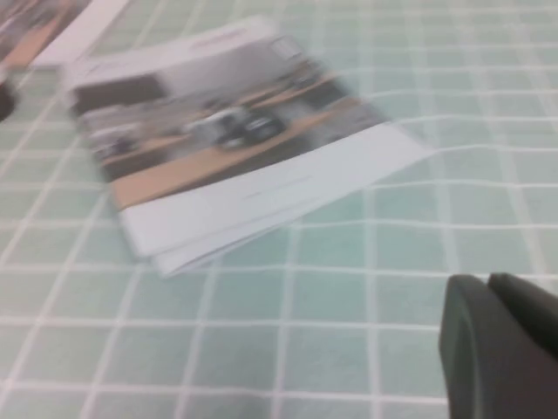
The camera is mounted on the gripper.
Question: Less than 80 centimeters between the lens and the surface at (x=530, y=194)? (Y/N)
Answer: Y

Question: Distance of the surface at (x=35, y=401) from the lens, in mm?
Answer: about 272 millimeters

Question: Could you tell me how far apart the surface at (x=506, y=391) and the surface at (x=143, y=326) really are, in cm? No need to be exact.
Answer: about 26 centimeters

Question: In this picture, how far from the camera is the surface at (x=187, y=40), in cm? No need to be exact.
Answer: about 55 centimeters

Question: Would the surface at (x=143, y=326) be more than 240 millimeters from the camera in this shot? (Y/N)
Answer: Y

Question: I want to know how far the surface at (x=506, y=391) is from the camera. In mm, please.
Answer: about 64 millimeters

